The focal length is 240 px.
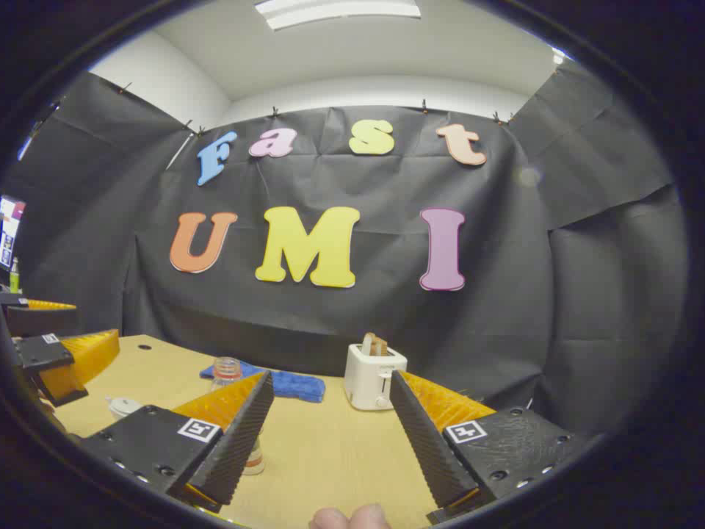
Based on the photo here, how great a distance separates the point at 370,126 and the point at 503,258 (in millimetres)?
941

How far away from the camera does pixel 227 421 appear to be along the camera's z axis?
71mm

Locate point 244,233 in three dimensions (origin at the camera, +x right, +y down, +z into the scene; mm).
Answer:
(-425, -144, 863)

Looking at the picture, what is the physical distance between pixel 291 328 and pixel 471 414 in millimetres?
720

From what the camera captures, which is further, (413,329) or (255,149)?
(255,149)

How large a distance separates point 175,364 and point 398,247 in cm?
88.1

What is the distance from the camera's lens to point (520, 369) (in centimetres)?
55.7

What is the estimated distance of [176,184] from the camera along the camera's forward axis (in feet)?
3.315

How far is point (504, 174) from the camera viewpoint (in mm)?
782

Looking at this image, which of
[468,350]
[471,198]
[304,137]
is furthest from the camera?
[304,137]

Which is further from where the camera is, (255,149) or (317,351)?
(255,149)

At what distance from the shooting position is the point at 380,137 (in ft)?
3.219

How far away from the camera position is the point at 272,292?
2.542 ft

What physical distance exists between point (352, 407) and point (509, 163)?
3.985ft

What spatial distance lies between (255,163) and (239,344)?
0.935 m

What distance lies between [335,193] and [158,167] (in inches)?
47.79

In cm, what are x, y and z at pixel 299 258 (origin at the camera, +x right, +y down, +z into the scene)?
(-18.1, -2.5, 80.5)

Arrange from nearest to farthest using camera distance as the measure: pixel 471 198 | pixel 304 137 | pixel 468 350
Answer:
pixel 468 350 → pixel 471 198 → pixel 304 137

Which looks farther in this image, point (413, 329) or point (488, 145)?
point (488, 145)

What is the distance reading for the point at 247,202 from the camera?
3.008ft

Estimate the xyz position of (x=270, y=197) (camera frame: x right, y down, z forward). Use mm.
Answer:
(-337, -322, 910)

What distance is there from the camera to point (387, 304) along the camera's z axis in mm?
731

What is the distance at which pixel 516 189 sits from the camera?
0.747 metres
